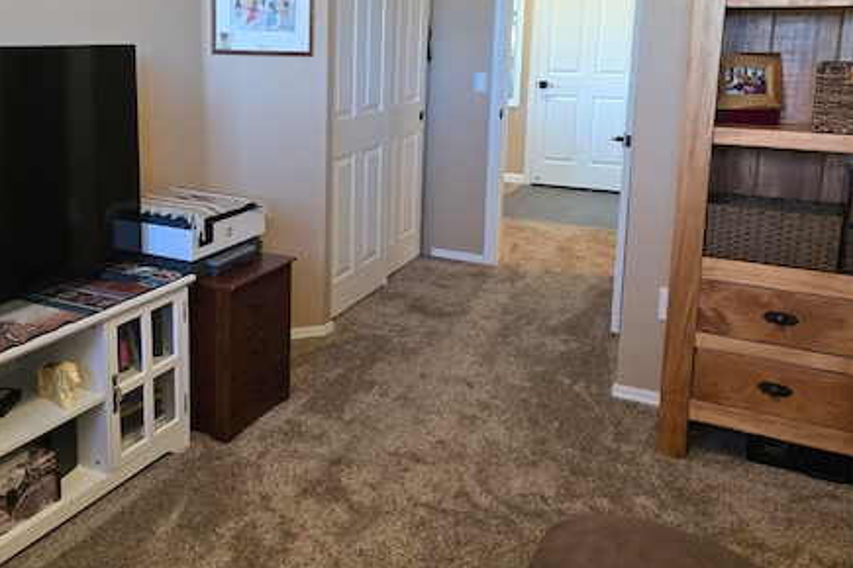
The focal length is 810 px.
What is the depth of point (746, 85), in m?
2.73
